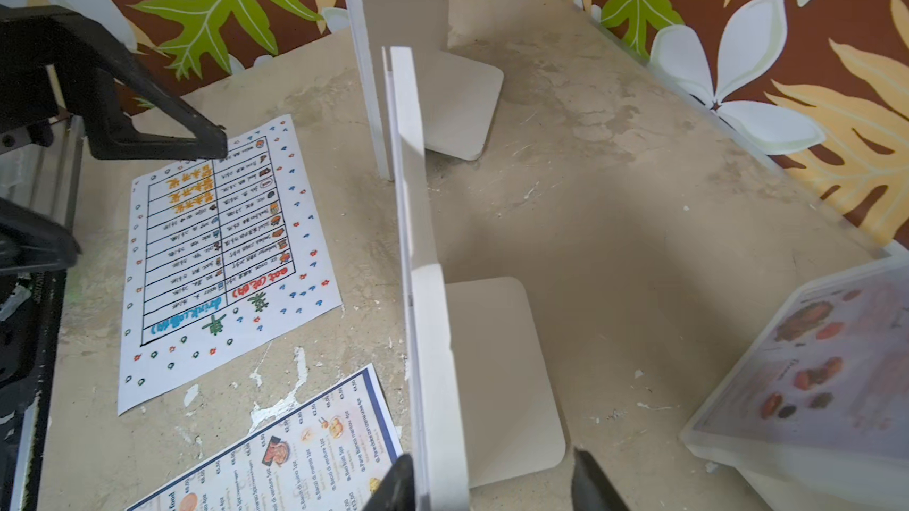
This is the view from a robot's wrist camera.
tool tip to the sheet near x=229, y=273: 39.3 cm.
